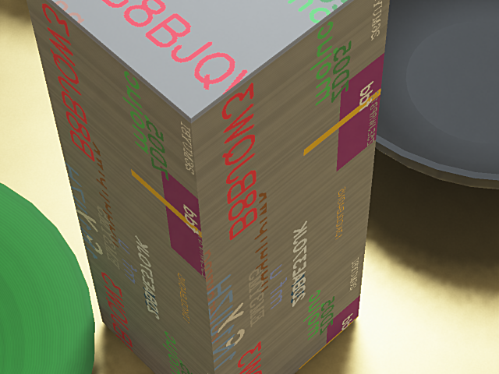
3D dist point (33, 0) to point (395, 15) = 11.2 in.
point (320, 277)–point (281, 241) distance = 2.1 in.
range to point (281, 241) = 17.6 in.
depth at point (71, 24) = 14.8 in.
